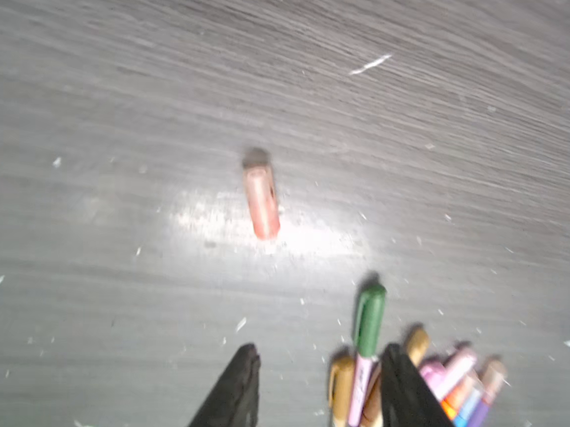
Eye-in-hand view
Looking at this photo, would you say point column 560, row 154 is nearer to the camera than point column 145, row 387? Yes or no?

yes

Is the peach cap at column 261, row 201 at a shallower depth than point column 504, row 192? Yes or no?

yes

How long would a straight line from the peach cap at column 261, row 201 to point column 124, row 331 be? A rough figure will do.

about 121 millimetres

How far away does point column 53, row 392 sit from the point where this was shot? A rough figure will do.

about 240 millimetres

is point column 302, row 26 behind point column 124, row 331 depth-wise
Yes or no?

no

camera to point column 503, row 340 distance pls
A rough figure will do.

about 291 millimetres

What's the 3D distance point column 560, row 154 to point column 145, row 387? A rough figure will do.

about 319 millimetres

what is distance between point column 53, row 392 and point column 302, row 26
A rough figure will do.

about 258 millimetres

